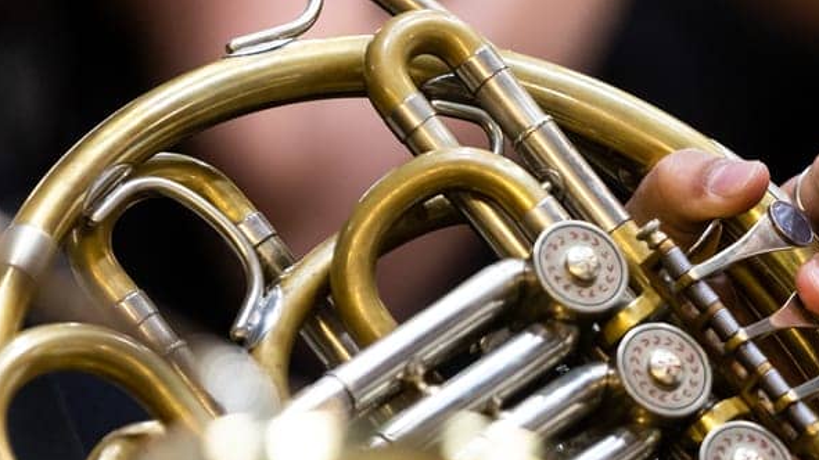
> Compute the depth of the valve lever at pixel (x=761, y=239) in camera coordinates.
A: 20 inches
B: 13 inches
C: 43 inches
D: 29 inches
C
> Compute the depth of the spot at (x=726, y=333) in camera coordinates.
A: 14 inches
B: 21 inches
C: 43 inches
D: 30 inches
C
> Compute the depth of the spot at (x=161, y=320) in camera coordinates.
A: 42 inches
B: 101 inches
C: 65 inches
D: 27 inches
A
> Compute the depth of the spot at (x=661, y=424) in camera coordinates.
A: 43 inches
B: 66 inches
A
